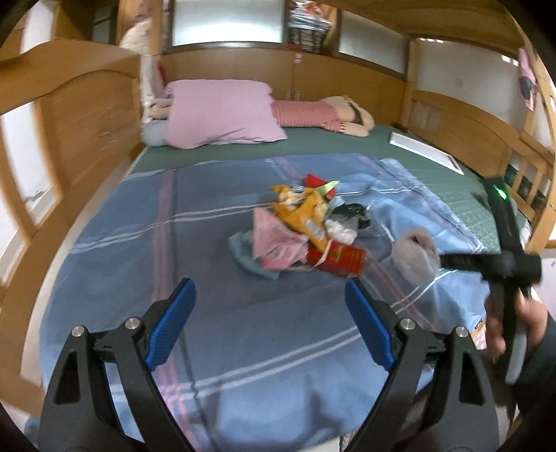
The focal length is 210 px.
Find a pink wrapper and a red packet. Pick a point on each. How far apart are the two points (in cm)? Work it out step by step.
Pink wrapper: pixel (275, 240), depth ≈ 28.4 cm
Red packet: pixel (335, 259), depth ≈ 32.0 cm
Gap in the image plane ≈ 10.2 cm
Depth gap = 32.0 - 28.4 = 3.6 cm
Total distance = √(gap in the image plane² + depth gap²) = √(10.2² + 3.6²) = 10.8 cm
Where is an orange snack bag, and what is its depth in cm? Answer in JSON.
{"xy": [302, 217], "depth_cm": 31.7}
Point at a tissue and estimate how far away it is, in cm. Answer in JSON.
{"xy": [415, 252], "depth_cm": 20.8}
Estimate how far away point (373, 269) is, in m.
0.327
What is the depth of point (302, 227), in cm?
31.5
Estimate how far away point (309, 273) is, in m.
0.319
